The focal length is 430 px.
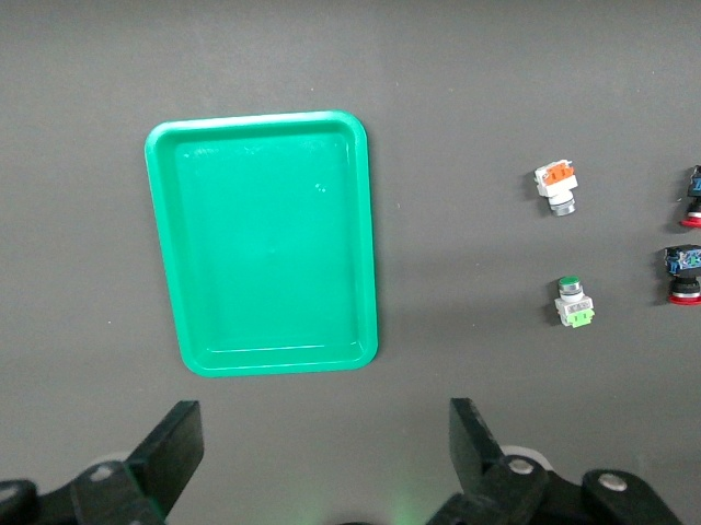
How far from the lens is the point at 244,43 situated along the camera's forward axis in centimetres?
49.6

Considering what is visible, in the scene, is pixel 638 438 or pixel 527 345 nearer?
pixel 527 345

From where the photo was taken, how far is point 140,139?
1.716ft

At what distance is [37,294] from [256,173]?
13.70 inches

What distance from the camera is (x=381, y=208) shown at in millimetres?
546

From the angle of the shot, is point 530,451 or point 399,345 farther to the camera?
point 530,451

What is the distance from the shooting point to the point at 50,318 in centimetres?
58.2

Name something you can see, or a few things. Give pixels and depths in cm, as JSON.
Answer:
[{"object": "green tray", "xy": [264, 242], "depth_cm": 55.4}]

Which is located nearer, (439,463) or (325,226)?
(325,226)

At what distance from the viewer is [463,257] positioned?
564 mm

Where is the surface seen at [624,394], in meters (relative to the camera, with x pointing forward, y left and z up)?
(0.617, -0.398, -0.187)

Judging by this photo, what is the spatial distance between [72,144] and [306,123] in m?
0.295

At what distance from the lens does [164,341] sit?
59.2 centimetres

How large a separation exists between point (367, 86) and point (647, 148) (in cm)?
36.0

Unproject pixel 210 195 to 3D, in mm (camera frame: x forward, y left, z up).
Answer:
(539, 182, 92)

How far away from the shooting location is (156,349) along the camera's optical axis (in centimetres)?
59.5

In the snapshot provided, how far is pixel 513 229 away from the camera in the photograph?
21.86 inches

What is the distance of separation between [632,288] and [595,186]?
15.5cm
